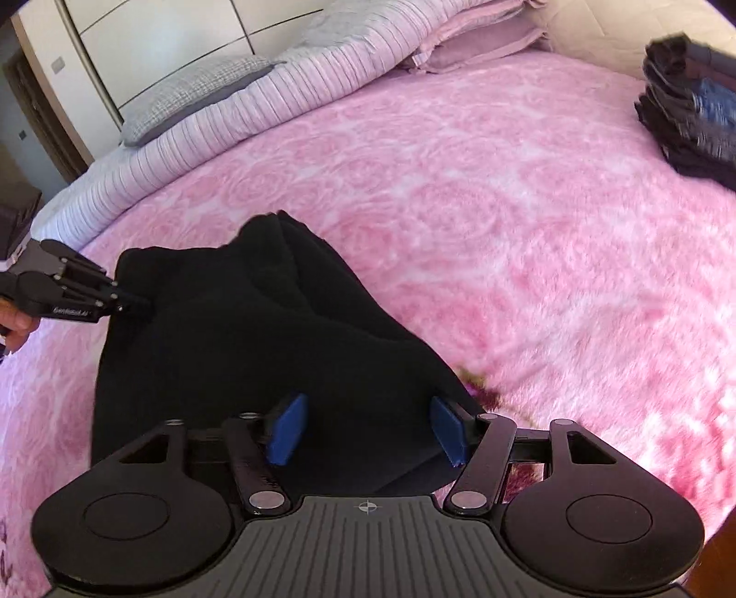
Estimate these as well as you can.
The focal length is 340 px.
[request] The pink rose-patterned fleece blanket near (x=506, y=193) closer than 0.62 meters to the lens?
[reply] yes
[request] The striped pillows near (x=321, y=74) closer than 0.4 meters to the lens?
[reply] no
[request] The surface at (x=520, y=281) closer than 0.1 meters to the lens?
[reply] no
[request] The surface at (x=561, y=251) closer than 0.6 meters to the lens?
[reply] yes
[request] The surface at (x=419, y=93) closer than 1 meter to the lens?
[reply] yes
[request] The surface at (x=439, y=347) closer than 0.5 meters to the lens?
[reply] yes
